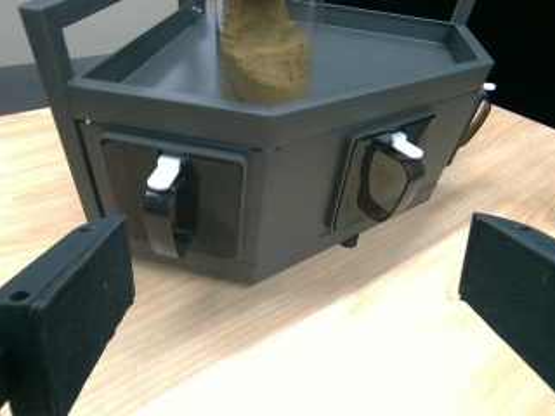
Looking at pixel (368, 196) and the grey rack @ (278, 163), the camera sits closer to the grey rack @ (278, 163).
Looking at pixel (339, 162) and pixel (68, 295), the camera sits closer to pixel (68, 295).
Looking at pixel (483, 156) and pixel (446, 248), the camera sits closer to pixel (446, 248).
Looking at pixel (271, 351) and pixel (68, 205), the camera sits closer to pixel (271, 351).
Pixel (271, 351) lies at a distance from the grey rack @ (278, 163) of about 12 centimeters.
From pixel (483, 156) to pixel (339, 162) it is 34 centimeters.
